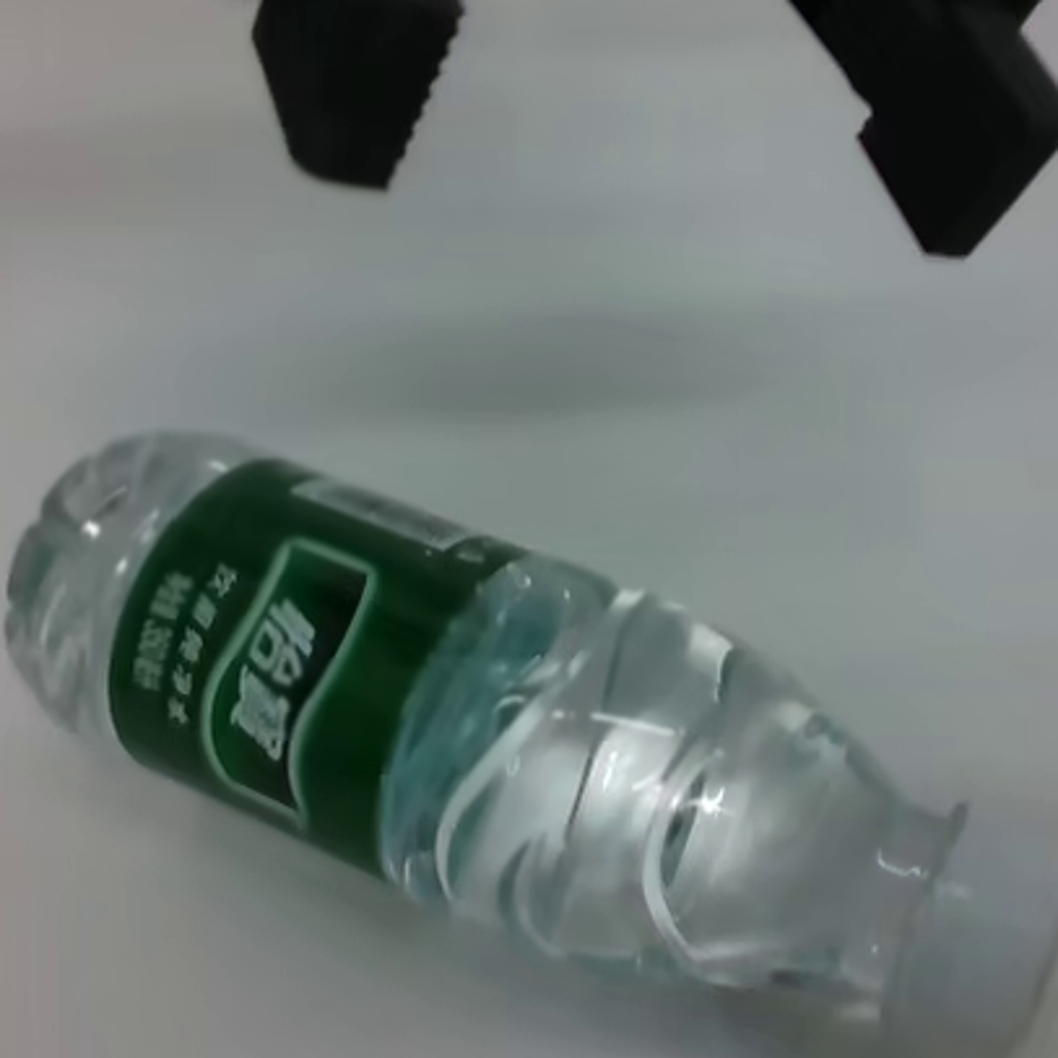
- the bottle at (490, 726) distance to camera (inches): 9.2
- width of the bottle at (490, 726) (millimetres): 56
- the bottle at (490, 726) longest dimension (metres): 0.180
